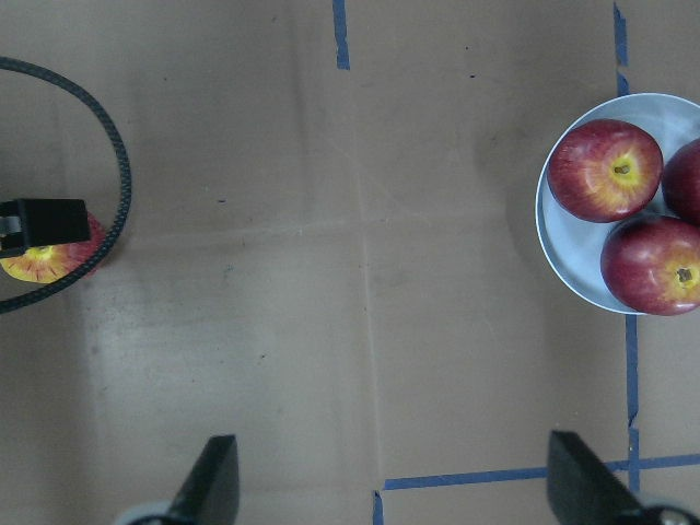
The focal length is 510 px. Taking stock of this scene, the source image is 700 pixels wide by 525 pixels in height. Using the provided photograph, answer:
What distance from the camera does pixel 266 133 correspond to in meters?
0.430

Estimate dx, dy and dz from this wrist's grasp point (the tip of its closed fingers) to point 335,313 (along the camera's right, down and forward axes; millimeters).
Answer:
(-30, -12, 284)

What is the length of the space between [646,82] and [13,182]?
0.549 metres

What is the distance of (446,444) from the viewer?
0.455m

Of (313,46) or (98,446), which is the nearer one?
(313,46)

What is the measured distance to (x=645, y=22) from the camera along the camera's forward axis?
0.422m

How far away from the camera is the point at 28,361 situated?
44.9cm

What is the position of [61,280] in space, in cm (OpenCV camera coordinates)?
(-22.4, 1.6, 38.4)

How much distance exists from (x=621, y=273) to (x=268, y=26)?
0.347 metres

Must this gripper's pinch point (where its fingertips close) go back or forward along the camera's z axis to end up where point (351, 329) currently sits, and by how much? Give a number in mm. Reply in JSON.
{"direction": "forward", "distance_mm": 285}

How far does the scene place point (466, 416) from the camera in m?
0.452

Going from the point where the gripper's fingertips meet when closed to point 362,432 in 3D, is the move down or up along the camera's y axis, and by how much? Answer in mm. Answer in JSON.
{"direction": "down", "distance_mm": 96}

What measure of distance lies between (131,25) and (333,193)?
0.718 feet

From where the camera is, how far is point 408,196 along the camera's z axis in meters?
0.435

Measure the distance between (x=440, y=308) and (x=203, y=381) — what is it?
219 millimetres

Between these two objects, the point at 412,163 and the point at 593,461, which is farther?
the point at 412,163

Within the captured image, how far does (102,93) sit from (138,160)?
6.3cm

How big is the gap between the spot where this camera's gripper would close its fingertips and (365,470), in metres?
0.325

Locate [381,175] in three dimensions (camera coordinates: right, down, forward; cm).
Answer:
(2.1, -7.2, 43.3)

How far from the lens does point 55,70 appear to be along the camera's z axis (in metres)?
0.426

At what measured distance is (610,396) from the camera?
0.451 meters

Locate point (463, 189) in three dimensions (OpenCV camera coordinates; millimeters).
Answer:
(91, -60, 434)

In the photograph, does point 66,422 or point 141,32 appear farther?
point 66,422

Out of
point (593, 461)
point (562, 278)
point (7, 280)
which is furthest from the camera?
point (7, 280)

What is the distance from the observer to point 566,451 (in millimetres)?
134

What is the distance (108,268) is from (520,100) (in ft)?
1.254

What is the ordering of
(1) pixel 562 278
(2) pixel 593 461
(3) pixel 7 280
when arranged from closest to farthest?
(2) pixel 593 461, (1) pixel 562 278, (3) pixel 7 280
